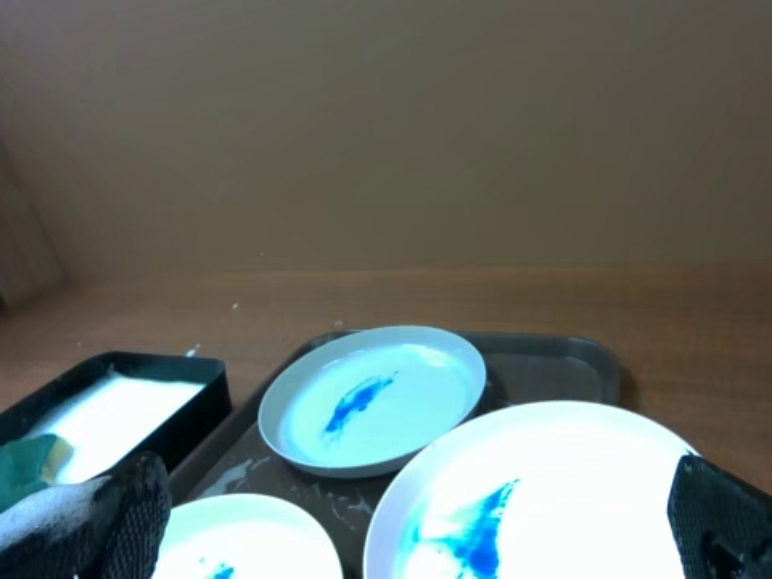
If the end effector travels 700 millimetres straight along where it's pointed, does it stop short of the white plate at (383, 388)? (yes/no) No
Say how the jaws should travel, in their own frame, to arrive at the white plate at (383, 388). 33 millimetres left, 192 millimetres down and 298 millimetres forward
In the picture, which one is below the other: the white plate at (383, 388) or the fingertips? The fingertips
